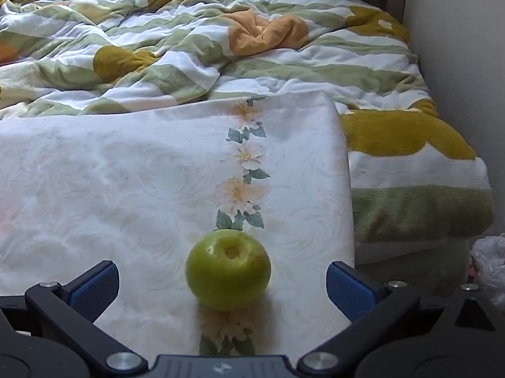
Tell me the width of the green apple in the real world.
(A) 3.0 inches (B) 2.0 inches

(B)

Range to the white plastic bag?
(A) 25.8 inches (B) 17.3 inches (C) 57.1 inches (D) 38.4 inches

(B)

